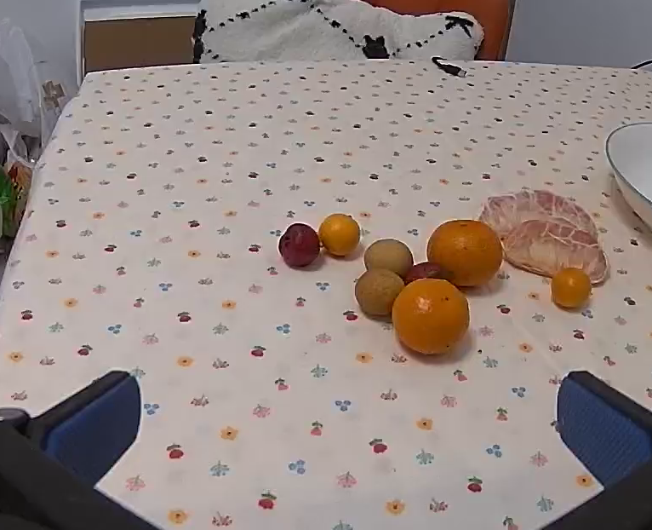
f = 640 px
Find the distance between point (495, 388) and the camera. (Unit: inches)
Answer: 12.1
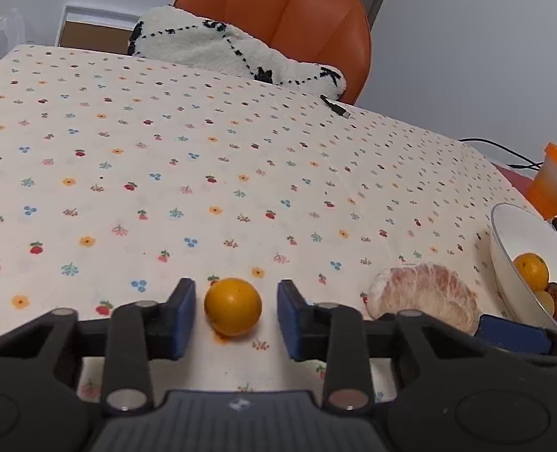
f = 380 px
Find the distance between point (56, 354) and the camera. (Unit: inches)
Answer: 2.8
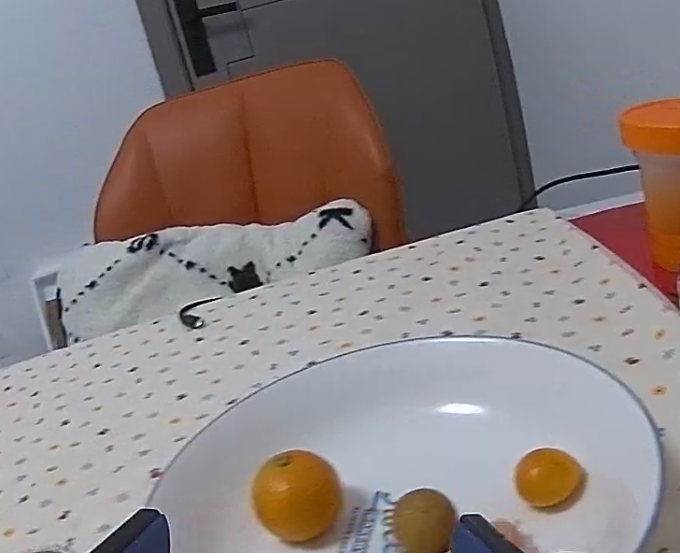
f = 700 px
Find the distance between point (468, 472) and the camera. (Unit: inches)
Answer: 11.5
